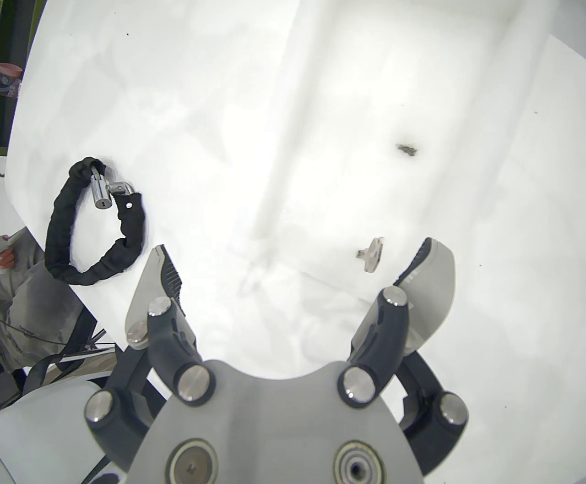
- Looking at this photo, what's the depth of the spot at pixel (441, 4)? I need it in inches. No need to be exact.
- 5 inches
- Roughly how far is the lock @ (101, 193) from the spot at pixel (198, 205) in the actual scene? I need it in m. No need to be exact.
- 0.12 meters
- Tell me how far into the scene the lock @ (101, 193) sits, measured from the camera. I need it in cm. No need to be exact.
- 26 centimeters
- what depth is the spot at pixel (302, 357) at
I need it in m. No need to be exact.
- 0.24 meters
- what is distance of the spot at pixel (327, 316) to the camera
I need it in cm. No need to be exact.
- 22 centimeters
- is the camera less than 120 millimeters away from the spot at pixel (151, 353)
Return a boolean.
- true
